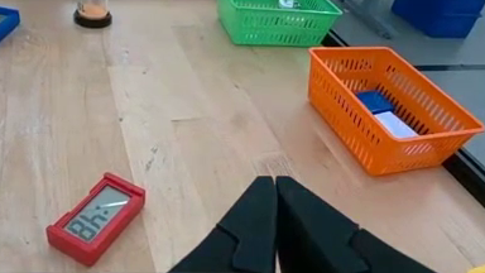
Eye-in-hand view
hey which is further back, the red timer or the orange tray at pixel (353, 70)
The orange tray.
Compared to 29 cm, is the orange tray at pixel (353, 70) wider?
No.
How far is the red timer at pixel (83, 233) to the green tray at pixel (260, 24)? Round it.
34 cm.
